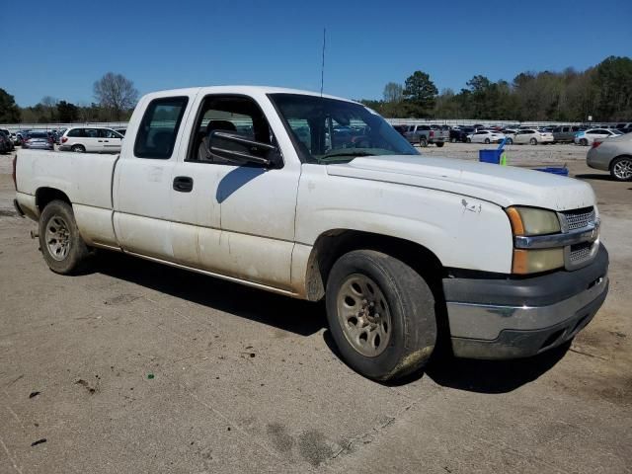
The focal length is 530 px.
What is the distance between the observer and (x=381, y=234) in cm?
330

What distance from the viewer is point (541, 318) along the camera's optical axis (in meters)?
2.87

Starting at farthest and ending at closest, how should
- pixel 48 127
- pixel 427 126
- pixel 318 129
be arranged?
pixel 48 127 → pixel 427 126 → pixel 318 129

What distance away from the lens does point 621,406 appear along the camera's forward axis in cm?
324

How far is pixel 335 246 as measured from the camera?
3.74 metres

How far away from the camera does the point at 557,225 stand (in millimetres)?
3018

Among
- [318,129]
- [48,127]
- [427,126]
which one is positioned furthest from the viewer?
[48,127]

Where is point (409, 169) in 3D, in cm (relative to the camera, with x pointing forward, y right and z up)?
(342, 60, 44)

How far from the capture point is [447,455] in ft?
8.98

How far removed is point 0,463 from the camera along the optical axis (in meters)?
2.64

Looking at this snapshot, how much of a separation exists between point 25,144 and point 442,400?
36477 millimetres

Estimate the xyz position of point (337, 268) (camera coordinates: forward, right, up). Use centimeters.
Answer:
(356, 14, -21)

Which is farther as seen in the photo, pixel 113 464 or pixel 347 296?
pixel 347 296

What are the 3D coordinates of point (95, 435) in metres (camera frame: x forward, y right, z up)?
(2.88, -1.20, -1.08)

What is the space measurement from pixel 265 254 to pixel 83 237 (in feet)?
8.43

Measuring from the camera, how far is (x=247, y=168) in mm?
3955

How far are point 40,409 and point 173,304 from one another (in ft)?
6.24

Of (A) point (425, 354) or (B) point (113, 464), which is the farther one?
(A) point (425, 354)

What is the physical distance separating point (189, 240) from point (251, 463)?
84.8 inches

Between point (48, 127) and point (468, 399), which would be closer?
point (468, 399)

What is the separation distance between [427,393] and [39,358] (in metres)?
2.75

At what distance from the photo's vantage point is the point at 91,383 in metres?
3.46

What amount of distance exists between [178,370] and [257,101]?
6.86 feet
